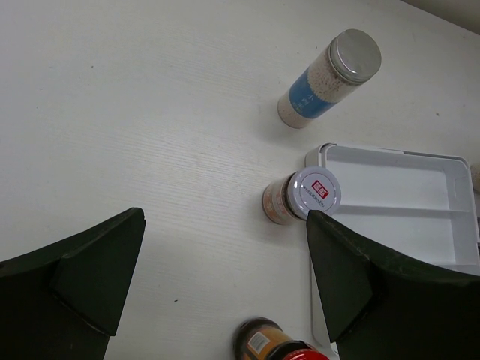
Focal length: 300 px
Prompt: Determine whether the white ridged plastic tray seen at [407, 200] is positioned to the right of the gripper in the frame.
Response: Yes

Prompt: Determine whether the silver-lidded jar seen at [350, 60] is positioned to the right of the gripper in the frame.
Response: Yes

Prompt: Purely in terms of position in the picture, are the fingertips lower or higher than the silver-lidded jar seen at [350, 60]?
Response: Lower

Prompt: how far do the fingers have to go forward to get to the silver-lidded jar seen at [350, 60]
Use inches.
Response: ~8.4in

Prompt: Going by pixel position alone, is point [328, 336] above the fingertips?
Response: No

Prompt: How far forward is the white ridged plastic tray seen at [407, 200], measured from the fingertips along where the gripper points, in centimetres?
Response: ~19.4cm

